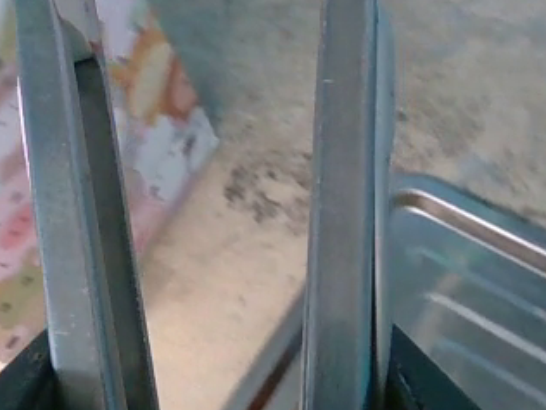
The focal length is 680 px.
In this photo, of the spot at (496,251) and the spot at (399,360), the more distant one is the spot at (496,251).
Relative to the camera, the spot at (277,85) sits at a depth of 533 mm.
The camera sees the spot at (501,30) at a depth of 520 mm.
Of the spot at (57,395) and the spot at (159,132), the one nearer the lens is the spot at (57,395).
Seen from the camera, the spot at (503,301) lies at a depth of 439 mm.
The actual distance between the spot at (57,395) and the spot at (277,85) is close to 468 mm.
